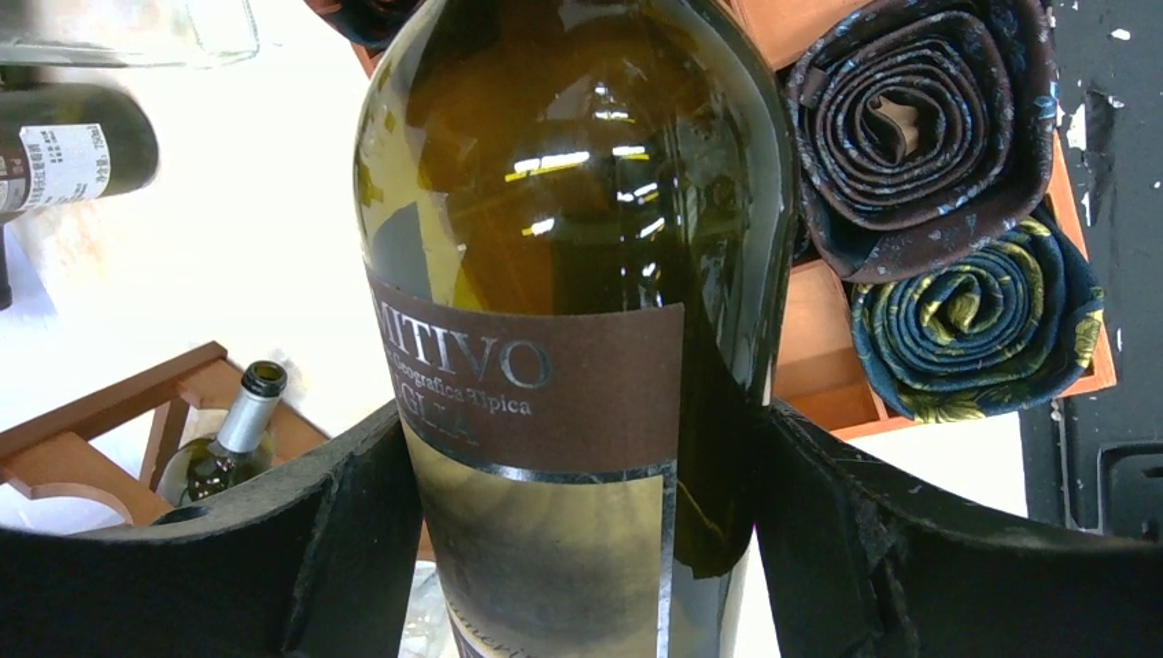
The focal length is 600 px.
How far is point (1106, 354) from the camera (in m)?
0.24
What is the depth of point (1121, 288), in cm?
26.5
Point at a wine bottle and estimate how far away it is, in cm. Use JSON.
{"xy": [575, 172], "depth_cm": 7.2}
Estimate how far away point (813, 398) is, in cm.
32.4
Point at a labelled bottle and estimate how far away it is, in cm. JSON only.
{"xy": [78, 140], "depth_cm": 36.6}
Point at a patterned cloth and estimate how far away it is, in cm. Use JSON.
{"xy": [975, 335], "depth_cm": 26.0}
